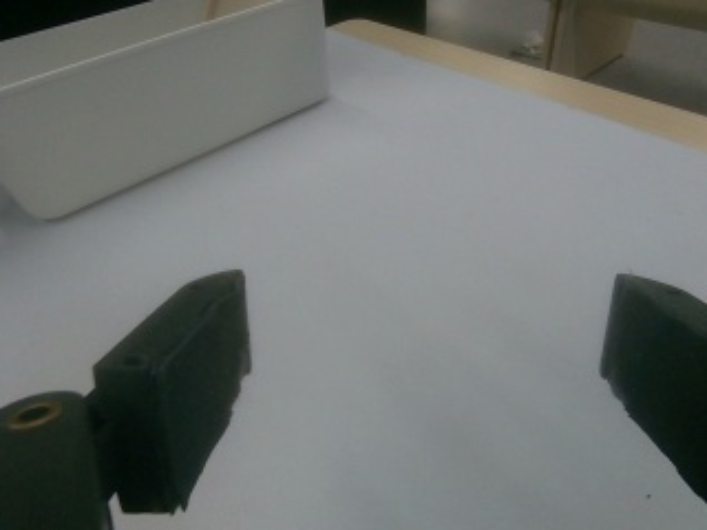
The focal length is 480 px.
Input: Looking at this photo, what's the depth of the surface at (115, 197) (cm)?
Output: The camera is separated from the surface at (115, 197) by 36.7 cm.
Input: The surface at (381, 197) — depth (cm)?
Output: Looking through the camera, the surface at (381, 197) is about 33.1 cm away.
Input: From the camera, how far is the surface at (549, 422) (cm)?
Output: The camera sees the surface at (549, 422) at a depth of 20.2 cm.
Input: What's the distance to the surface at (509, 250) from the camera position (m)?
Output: From the lens, the surface at (509, 250) is about 0.278 m away.
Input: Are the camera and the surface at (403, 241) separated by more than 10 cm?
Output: Yes.
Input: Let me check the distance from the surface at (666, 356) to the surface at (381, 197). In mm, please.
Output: The segment joining the surface at (666, 356) and the surface at (381, 197) has a length of 263 mm.
